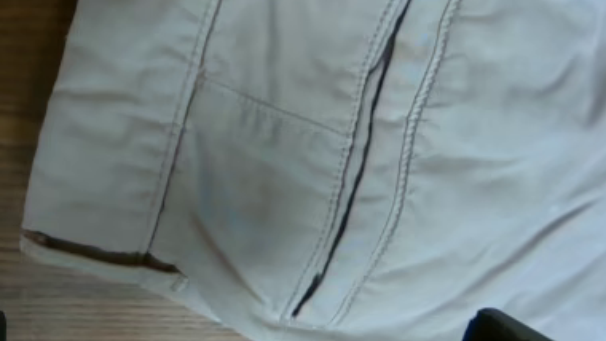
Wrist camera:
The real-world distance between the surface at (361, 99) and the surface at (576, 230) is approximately 0.13 m.
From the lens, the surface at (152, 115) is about 0.18 m away.
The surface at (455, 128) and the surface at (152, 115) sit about 0.12 m from each other.
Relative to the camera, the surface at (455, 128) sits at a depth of 0.22 m.
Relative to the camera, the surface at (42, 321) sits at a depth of 0.21 m.
